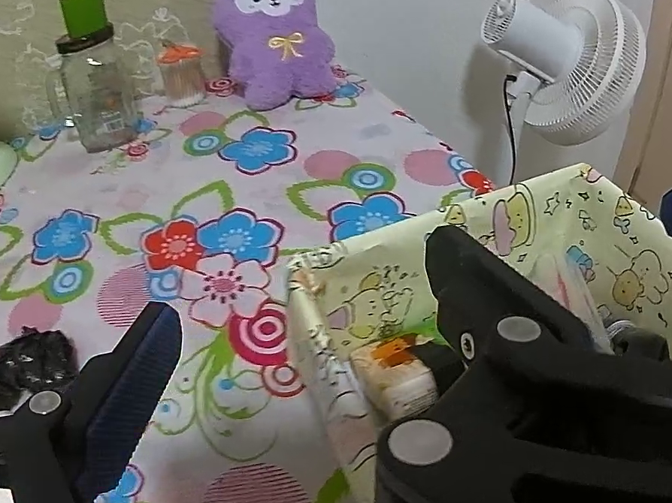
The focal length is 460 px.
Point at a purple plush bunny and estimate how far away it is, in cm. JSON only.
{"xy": [264, 11], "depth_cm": 53.8}
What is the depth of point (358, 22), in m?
0.715
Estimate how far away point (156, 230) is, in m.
0.380
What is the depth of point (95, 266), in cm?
34.2
